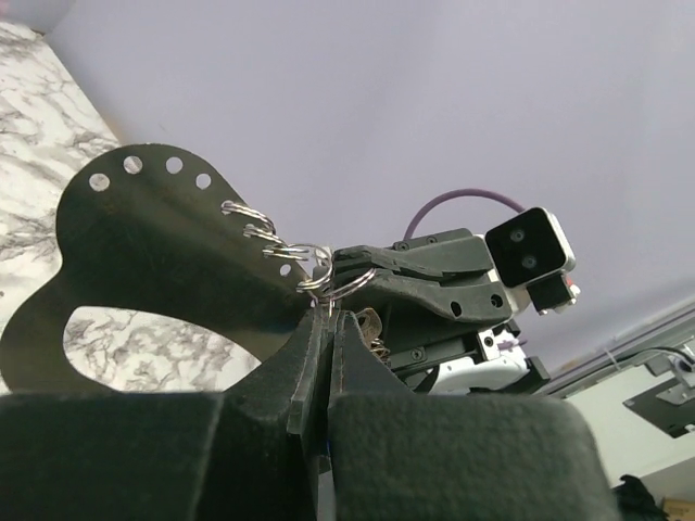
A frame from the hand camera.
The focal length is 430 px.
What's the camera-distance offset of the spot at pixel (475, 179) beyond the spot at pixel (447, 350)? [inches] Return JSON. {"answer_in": 18.9}
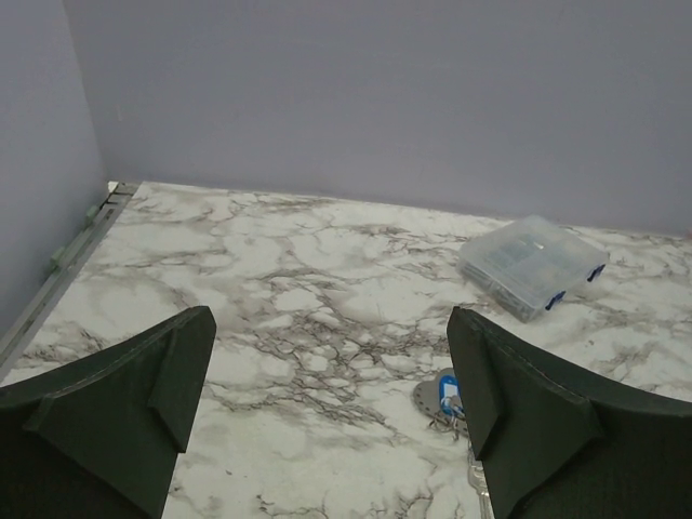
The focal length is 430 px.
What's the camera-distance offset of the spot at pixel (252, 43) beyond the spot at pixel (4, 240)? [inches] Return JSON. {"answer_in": 4.6}
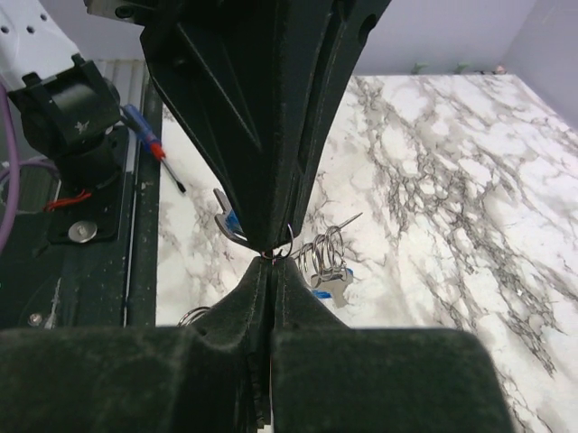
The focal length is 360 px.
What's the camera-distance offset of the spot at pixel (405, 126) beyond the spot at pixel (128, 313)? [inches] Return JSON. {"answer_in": 9.0}
